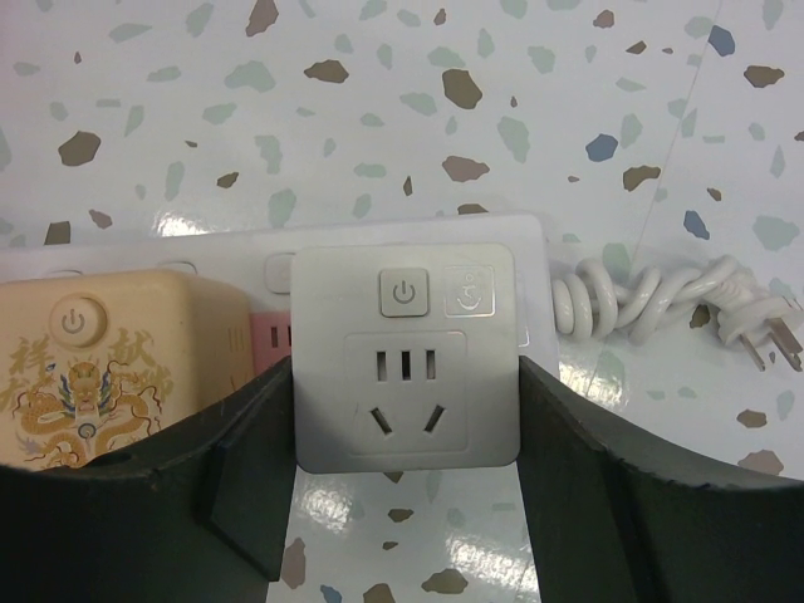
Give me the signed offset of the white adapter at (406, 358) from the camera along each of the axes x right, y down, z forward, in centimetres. -0.1, 1.3, 12.6
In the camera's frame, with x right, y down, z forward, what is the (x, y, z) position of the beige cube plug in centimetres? -7.7, 1.2, 12.6
